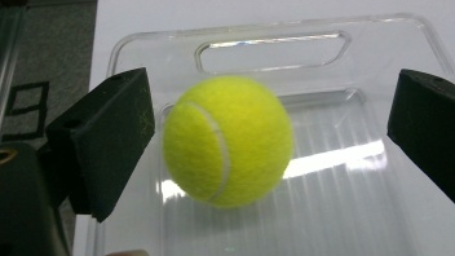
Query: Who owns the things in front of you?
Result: I can't tell who owns them from this photo.
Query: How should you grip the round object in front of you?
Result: Close the jaws evenly around its middle with a gentle squeeze so it doesn't roll away.
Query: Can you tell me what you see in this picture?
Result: A yellow-green tennis ball is between two dark gripper jaws, above or in a clear plastic container on a pale surface.
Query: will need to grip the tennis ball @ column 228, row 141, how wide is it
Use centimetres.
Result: 6.2 centimetres
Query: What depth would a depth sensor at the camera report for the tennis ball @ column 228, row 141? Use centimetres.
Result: 12.1 centimetres
